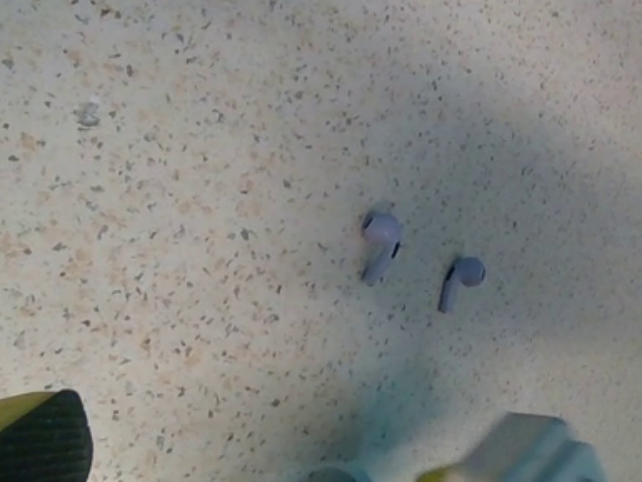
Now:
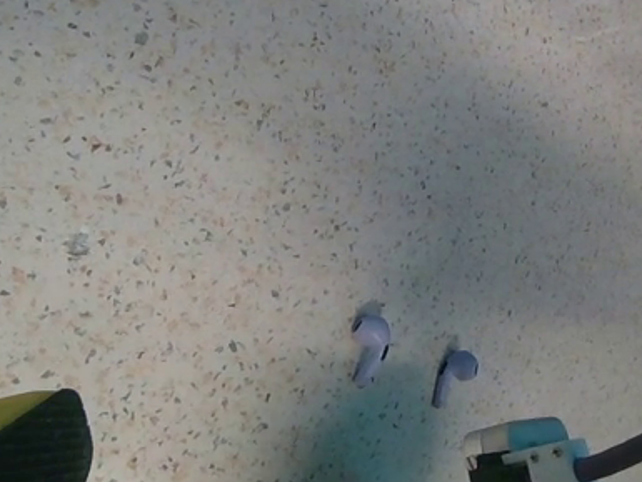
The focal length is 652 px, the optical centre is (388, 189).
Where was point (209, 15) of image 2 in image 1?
out of view
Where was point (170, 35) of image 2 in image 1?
out of view
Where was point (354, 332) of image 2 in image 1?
[364, 230]
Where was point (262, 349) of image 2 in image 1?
[274, 239]
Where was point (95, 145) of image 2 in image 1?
[104, 11]
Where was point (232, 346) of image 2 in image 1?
[244, 233]
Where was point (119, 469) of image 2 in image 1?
[132, 349]
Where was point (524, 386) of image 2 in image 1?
[526, 298]
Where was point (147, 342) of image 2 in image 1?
[159, 223]
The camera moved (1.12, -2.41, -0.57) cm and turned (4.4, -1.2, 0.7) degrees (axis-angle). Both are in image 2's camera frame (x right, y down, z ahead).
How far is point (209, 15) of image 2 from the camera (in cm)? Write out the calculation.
Same point in image 1: out of view, so can't triangulate
Estimated depth ≈ 23.5 cm
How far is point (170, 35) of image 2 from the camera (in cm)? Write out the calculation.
Same point in image 1: out of view, so can't triangulate
Estimated depth ≈ 22.5 cm
